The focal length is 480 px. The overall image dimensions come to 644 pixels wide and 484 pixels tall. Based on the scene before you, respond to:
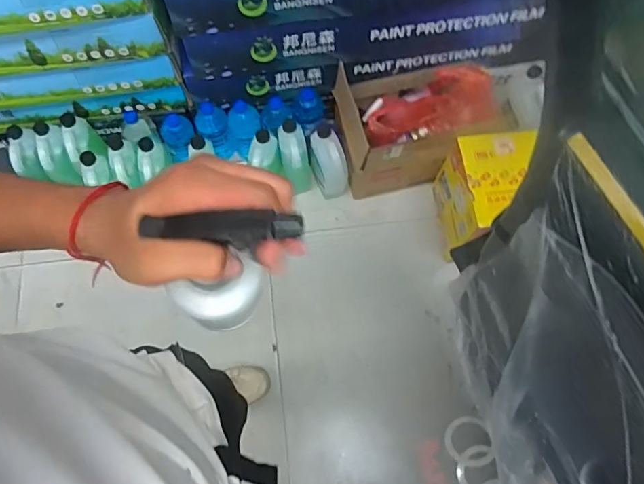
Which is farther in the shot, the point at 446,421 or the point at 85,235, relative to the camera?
the point at 446,421

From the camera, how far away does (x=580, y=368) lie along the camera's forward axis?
0.633 meters

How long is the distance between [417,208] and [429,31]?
50.3 cm

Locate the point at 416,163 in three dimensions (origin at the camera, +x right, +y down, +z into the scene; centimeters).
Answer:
(27.4, -22.8, 142.7)

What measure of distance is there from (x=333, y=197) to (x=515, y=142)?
1.797ft

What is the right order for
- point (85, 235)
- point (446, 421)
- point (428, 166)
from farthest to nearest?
point (428, 166) → point (446, 421) → point (85, 235)

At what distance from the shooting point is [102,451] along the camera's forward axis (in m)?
0.270

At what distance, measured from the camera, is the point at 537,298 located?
616 mm

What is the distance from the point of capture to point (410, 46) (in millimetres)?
1366

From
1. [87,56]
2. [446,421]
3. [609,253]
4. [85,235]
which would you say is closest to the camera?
[85,235]

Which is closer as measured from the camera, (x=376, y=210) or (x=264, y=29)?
(x=264, y=29)

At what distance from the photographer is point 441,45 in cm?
138.0

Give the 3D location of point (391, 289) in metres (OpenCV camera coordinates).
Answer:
(0.216, 0.148, 1.518)

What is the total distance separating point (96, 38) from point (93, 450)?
1175 mm

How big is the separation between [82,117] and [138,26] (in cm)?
42.8

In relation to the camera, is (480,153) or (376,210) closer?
(480,153)

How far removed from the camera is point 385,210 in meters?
1.535

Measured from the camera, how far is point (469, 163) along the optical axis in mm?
1290

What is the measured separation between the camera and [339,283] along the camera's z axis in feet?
5.078

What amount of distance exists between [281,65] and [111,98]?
514 millimetres

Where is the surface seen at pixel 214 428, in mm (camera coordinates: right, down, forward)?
(-107, 185, 470)

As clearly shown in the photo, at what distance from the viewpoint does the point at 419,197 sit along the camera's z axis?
1.523 metres

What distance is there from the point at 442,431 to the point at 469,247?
521mm
